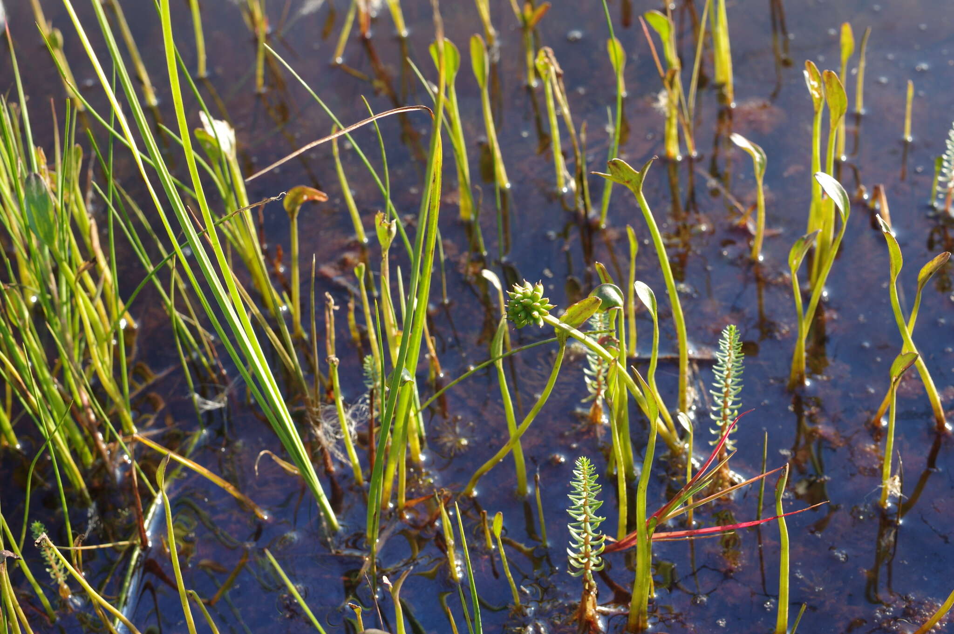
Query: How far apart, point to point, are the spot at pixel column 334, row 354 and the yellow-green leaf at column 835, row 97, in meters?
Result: 0.366 meters
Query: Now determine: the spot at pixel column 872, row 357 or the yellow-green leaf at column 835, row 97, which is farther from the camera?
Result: The spot at pixel column 872, row 357
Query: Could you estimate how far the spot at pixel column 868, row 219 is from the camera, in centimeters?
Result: 79.3 centimeters
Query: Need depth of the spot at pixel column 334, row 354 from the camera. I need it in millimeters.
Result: 740 millimeters
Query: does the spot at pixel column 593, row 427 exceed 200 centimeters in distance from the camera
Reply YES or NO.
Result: NO
